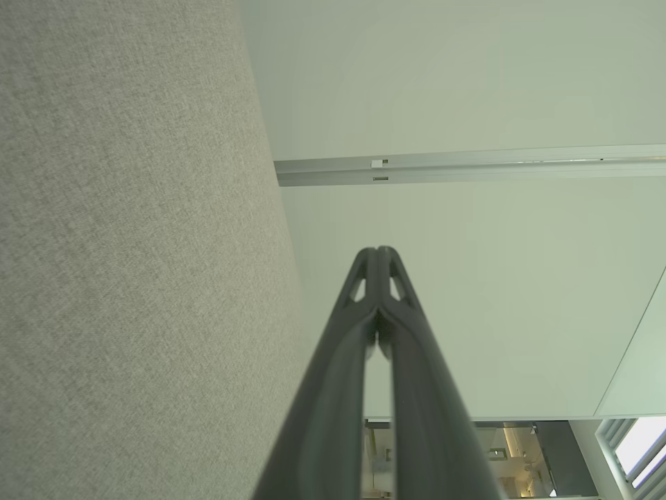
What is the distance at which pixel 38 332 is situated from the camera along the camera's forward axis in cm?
14.9

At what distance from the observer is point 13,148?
136 millimetres

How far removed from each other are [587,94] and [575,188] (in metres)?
0.200

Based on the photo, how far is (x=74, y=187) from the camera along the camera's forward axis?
0.531 feet

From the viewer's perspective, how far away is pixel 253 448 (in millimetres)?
335

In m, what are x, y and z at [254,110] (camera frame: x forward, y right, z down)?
(0.364, -0.082, -0.149)

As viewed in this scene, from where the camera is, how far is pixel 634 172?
624 millimetres

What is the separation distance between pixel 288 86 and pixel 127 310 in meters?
0.593

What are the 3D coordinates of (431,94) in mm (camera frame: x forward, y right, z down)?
(624, 190, -301)

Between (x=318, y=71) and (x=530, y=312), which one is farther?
(x=530, y=312)

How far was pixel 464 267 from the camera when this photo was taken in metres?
0.843

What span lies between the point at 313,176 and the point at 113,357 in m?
0.627

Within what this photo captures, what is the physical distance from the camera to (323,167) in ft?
2.457

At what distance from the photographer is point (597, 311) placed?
86.0 cm

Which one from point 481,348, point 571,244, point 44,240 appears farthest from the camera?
point 481,348

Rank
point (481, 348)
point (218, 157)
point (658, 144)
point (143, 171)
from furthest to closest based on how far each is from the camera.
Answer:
point (481, 348) > point (658, 144) > point (218, 157) > point (143, 171)

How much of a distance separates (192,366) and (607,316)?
107.0cm

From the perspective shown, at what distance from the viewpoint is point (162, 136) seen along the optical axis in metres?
0.216

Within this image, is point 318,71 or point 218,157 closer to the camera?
point 218,157

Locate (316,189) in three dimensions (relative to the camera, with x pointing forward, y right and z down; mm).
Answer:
(791, -35, -142)

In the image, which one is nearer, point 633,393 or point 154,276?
point 154,276

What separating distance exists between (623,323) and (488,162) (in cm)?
66.5

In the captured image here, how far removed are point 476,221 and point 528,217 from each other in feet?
0.383
